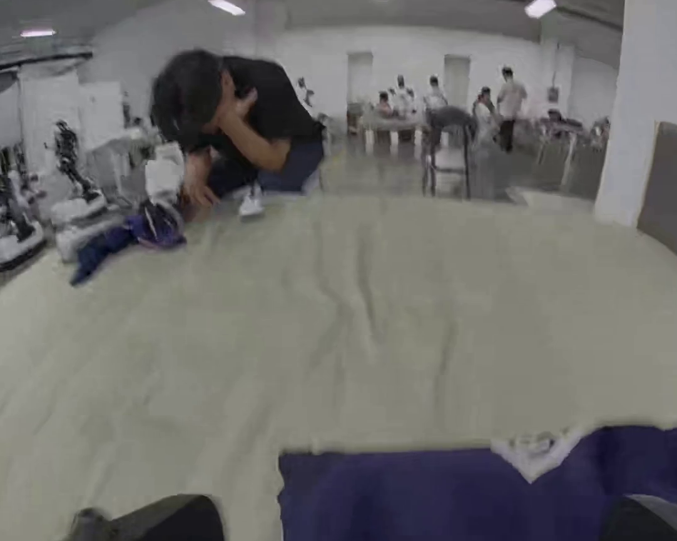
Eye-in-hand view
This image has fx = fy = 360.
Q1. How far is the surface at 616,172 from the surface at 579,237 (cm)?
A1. 83.4

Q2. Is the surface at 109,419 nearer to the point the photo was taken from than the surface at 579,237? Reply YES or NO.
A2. YES

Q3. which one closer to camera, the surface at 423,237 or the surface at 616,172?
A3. surface at 423,237

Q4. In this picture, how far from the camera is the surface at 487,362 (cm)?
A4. 38.7

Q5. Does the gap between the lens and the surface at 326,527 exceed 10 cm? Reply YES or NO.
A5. YES

